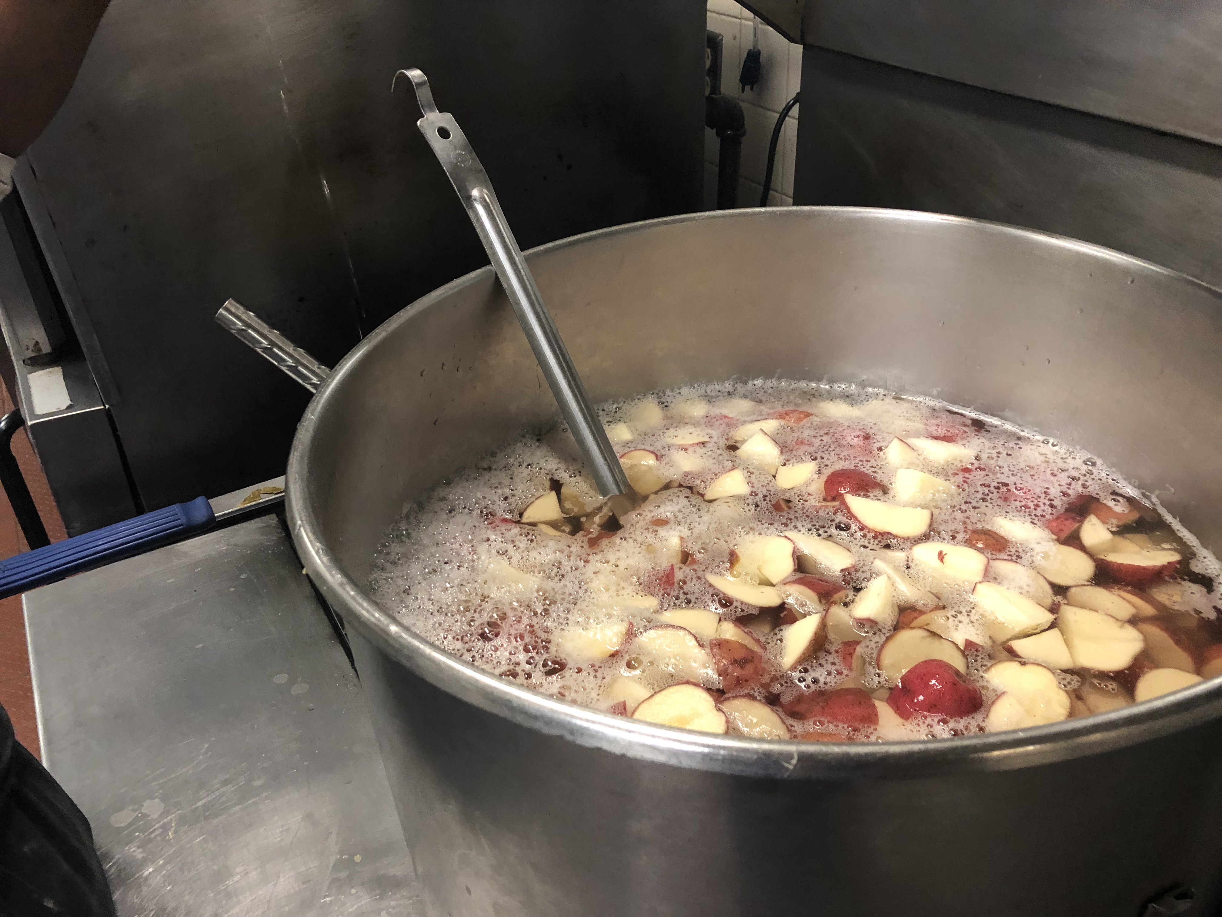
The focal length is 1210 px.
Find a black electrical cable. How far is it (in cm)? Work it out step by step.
Pixel: (774, 147)
Opposite edges: (760, 206), (794, 93)
Span in pixels = sqrt((794 - 760)^2 + (206 - 93)^2) = 118 px
Physical span: about 11.7 cm
Depth = focal length * physical span / span in pixels = 1210 * 11.7 / 118 = 120.0 cm
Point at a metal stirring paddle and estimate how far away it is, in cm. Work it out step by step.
Pixel: (523, 295)
Opposite edges: (413, 67), (626, 511)
Span in pixels = sqrt((626 - 413)^2 + (511 - 67)^2) = 492 px
Physical span: about 32.1 cm
Depth = focal length * physical span / span in pixels = 1210 * 32.1 / 492 = 78.9 cm
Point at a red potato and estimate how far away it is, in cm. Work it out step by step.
Pixel: (835, 707)
Opposite edges: (781, 704), (877, 709)
Span in pixels = sqrt((877 - 781)^2 + (709 - 704)^2) = 96 px
Physical span: about 5.3 cm
Depth = focal length * physical span / span in pixels = 1210 * 5.3 / 96 = 66.8 cm
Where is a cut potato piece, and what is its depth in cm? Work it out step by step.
Pixel: (682, 709)
Opposite edges: (638, 704), (725, 715)
Span in pixels = sqrt((725 - 638)^2 + (715 - 704)^2) = 88 px
Physical span: about 4.5 cm
Depth = focal length * physical span / span in pixels = 1210 * 4.5 / 88 = 61.9 cm
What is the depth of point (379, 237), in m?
0.93
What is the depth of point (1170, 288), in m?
0.76
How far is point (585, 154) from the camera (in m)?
0.99
